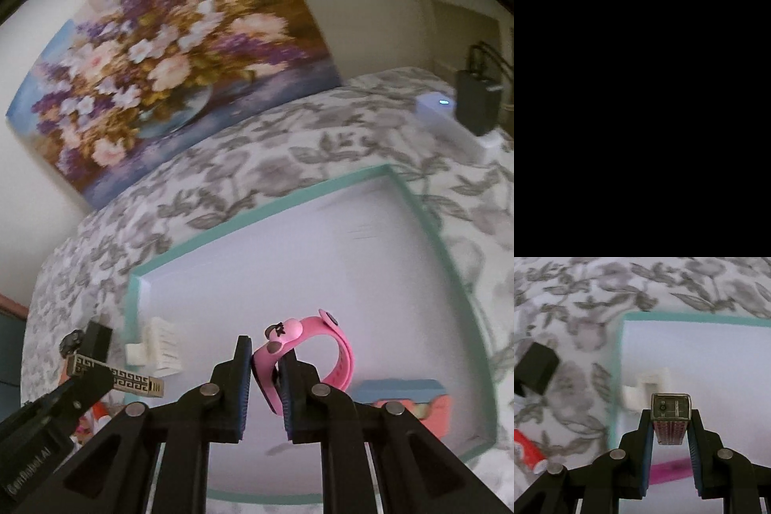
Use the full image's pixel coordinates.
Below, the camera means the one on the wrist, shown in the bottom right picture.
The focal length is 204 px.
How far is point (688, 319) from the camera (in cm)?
24.1
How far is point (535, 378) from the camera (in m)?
0.186
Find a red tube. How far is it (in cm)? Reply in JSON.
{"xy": [526, 451], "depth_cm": 15.8}
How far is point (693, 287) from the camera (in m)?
0.295
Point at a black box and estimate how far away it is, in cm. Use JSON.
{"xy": [534, 368], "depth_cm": 19.1}
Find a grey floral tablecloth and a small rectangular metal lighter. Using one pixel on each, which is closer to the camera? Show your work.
Grey floral tablecloth: at (589, 285), depth ≈ 28.0 cm
Small rectangular metal lighter: at (671, 418), depth ≈ 9.4 cm
Depths: 9.4 < 28.0
Closer: small rectangular metal lighter
